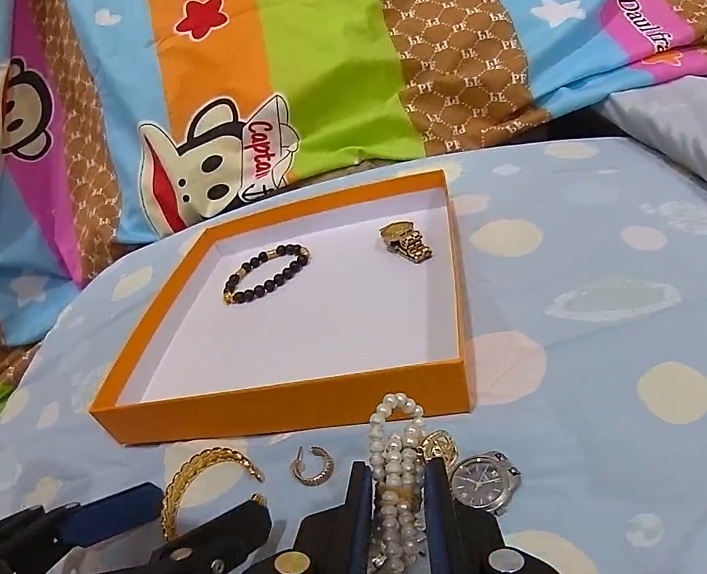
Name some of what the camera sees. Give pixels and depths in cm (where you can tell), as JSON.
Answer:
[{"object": "pearl bracelet", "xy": [397, 459]}, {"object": "silver watch", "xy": [486, 481], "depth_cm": 15.0}]

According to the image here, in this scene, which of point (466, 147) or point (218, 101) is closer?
point (466, 147)

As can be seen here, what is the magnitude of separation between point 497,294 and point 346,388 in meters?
0.110

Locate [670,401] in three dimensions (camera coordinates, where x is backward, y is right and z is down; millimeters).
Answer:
(-151, 133, 44)

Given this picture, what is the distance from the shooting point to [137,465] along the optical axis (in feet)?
0.735

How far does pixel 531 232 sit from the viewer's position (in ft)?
0.932

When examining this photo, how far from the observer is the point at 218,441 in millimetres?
216

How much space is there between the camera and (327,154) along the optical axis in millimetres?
506

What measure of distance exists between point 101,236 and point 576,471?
606 mm

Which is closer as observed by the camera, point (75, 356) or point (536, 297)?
point (536, 297)

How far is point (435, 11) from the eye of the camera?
47.2 centimetres

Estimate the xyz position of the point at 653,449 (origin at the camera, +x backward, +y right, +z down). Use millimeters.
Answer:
(-138, 116, 59)

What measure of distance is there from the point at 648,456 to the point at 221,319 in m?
0.275

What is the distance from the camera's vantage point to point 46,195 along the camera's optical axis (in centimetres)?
59.0

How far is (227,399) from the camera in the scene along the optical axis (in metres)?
0.196

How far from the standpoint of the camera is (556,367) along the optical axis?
189mm

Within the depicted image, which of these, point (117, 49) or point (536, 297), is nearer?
point (536, 297)

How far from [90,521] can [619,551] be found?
217 millimetres
